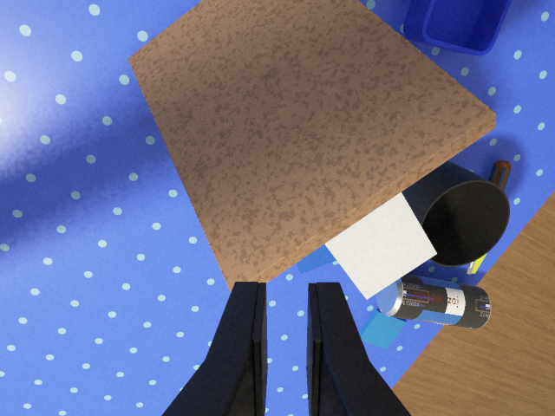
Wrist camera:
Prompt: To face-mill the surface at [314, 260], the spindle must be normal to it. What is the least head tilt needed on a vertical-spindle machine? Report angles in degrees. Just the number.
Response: 0

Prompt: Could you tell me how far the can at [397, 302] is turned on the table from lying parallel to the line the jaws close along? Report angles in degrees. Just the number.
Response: 18

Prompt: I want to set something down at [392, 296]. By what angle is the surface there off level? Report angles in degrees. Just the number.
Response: 89

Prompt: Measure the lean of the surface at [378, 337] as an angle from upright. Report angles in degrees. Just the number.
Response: 90

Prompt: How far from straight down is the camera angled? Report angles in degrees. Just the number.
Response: 27

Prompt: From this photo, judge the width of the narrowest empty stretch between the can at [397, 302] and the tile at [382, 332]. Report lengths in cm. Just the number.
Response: 1.9

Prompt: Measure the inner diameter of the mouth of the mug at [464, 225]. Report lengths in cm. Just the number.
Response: 9.1

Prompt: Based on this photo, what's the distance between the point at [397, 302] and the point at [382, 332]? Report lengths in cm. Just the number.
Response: 9.5

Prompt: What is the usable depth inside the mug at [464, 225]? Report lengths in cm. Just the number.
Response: 7.2

